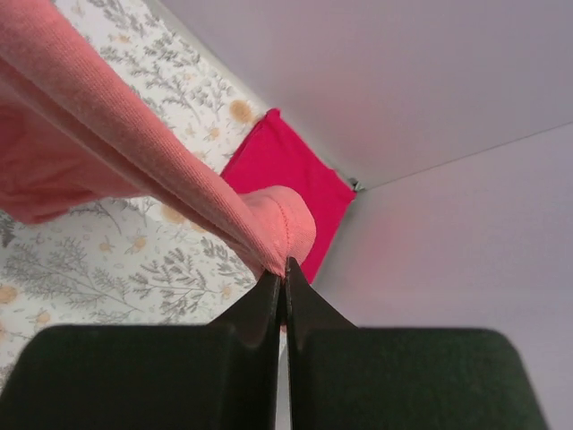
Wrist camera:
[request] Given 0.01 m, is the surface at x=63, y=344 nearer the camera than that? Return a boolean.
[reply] false
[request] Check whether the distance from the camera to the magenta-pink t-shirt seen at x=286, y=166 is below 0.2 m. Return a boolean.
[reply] false
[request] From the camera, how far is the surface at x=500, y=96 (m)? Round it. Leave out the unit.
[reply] 0.45
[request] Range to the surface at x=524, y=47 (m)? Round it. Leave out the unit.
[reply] 0.39
